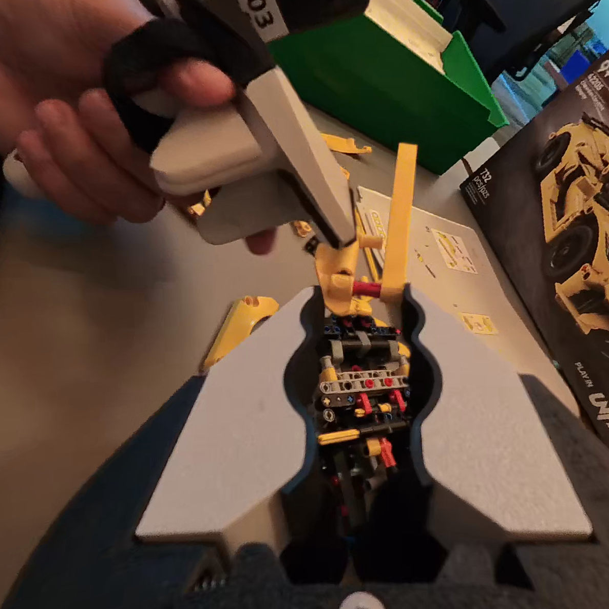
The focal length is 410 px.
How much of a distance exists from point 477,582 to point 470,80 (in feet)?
2.061

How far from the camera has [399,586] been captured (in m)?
0.049

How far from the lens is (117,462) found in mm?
78

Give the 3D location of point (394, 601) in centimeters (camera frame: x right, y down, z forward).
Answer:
(1.1, 3.7, 4.7)

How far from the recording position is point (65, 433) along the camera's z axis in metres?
0.188

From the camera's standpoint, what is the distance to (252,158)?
15.6 cm

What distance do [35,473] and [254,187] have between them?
0.144 metres

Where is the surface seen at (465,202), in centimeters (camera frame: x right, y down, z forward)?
(22.6, -13.8, 55.0)

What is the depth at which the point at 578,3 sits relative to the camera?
0.964 m

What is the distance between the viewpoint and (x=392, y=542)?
0.636ft

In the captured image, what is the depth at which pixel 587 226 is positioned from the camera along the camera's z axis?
16.47 inches

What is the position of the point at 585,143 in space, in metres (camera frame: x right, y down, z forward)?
(0.314, -0.177, 0.427)

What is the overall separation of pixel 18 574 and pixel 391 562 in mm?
148

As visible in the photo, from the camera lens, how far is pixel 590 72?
0.431 m

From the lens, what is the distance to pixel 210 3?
160mm
